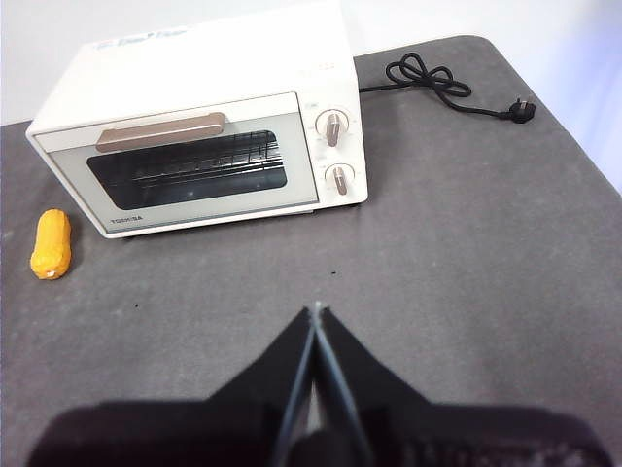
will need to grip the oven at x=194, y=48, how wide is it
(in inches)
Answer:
14.1 in.
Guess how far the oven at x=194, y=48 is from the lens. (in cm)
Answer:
53.9 cm.
